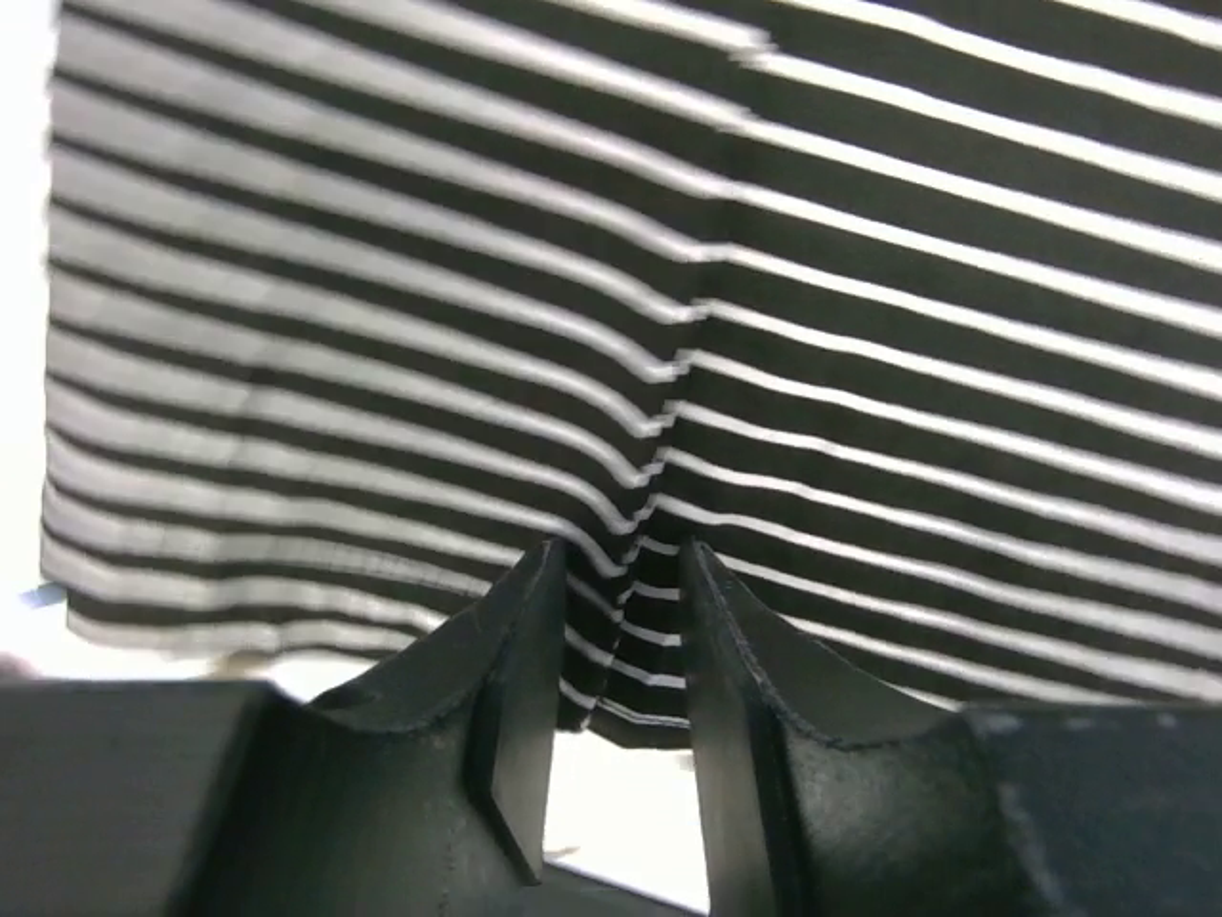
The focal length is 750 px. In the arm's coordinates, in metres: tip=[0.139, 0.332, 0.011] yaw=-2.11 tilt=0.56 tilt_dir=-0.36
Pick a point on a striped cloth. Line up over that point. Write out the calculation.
Striped cloth: at (833, 291)
Where the gripper would land: (621, 554)
Error right in the image ~ 0.037 m
Error up in the image ~ 0.053 m
Image right, in the arm's axes = (cos(yaw), sin(yaw)) = (cos(-2.11), sin(-2.11)) = (-0.513, -0.858)
Image up, in the arm's axes = (-sin(yaw), cos(yaw)) = (0.858, -0.513)
Move = error right * image right + error up * image up = 0.037 * (-0.513, -0.858) + 0.053 * (0.858, -0.513) = (0.026, -0.059) m
New position = tip + move = (0.139, 0.332) + (0.026, -0.059) = (0.165, 0.273) m
Length of the move = sqrt(0.026**2 + (-0.059)**2) = 0.064 m
Lined up before the move (within 0.02 m)? 0.064 >= 0.02, so no
